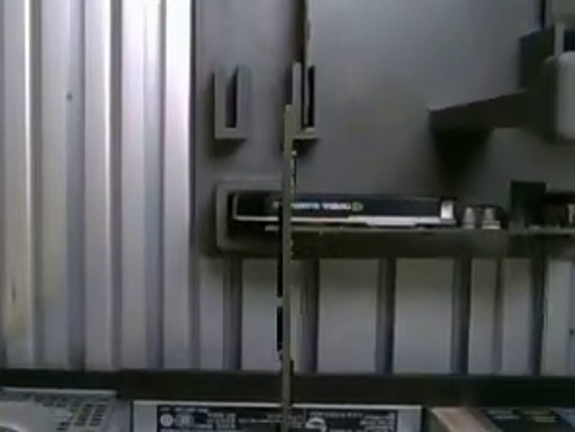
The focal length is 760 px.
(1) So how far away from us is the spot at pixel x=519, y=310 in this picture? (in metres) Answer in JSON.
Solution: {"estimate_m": 0.408}
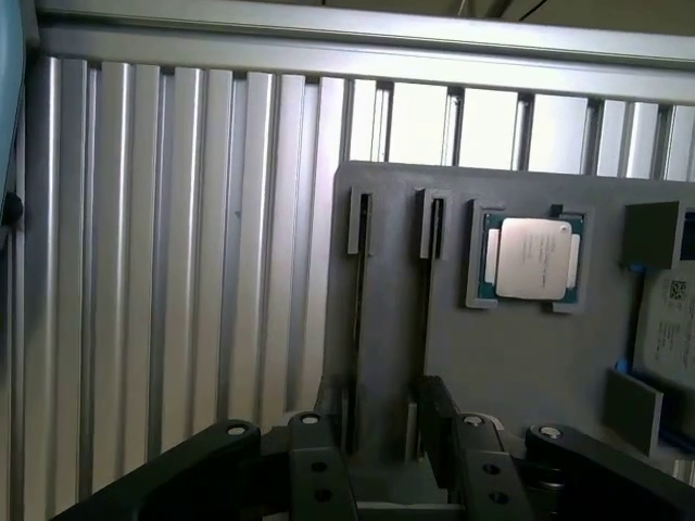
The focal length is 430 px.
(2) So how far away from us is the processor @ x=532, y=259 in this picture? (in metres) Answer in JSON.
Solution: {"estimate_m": 0.223}
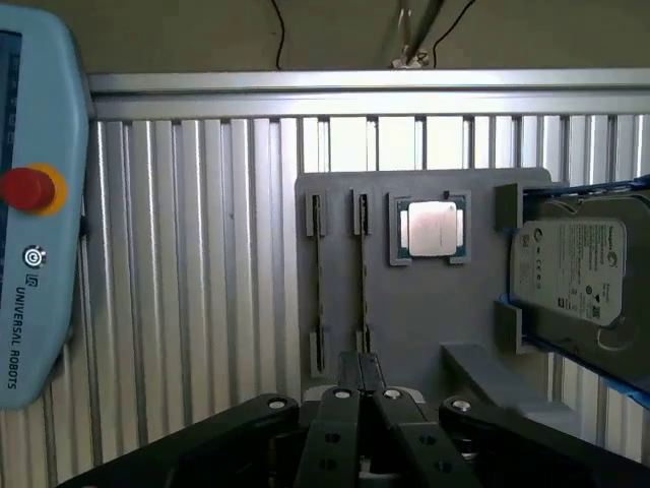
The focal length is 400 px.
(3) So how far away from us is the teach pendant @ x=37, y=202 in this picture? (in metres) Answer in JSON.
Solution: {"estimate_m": 0.271}
